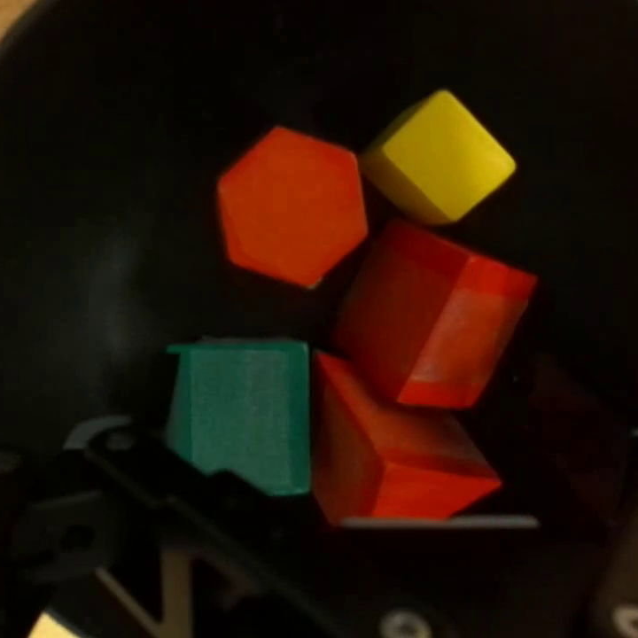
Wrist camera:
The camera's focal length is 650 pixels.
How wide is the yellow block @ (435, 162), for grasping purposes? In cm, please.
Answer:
The true width of the yellow block @ (435, 162) is 2.9 centimeters.
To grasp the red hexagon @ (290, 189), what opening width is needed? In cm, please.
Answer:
The red hexagon @ (290, 189) has a width of 3.8 centimeters.
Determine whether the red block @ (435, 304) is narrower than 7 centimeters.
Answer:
yes
